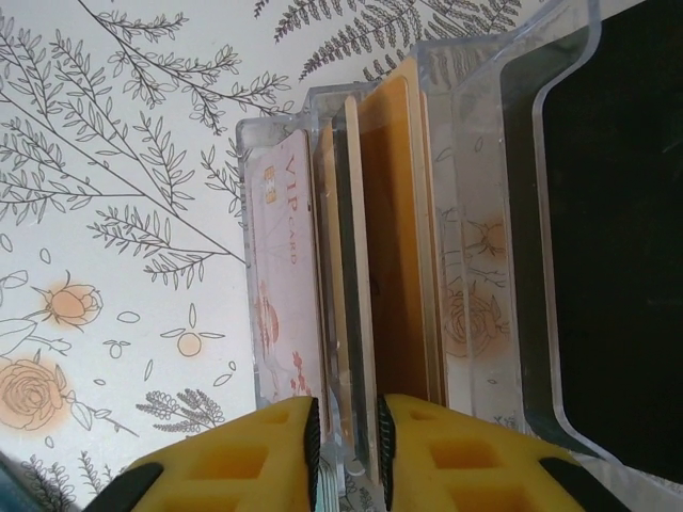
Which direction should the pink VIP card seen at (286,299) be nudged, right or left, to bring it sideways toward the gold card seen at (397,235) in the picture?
Right.
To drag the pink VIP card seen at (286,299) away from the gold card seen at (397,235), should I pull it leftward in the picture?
Yes.
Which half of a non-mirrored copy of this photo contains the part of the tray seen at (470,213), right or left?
Right.
